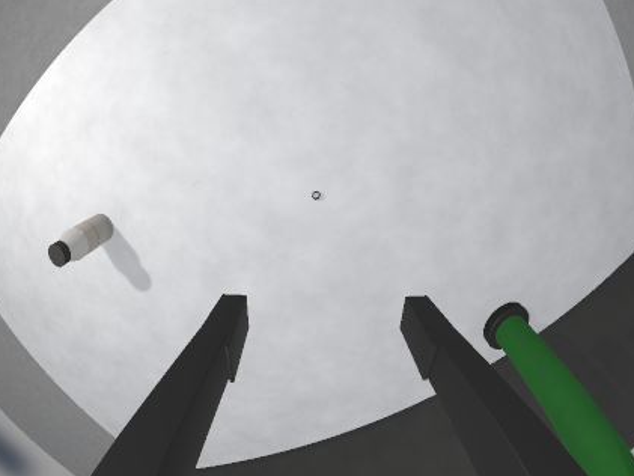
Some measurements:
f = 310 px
1. Work out how far the bottle at pixel (80, 240) is from the camera's viewpoint. (in millimetres) Leave out the unit.
308
2. Estimate depth: the point at (405, 42). (in millimetres) Leave out the unit.
316
3. What's the distance from my viewpoint to the point at (280, 178) (millimetres)? Leave out the unit.
371
4. Which has the larger distance to the camera, the point at (625, 321) or the point at (134, 41)?
point at (625, 321)
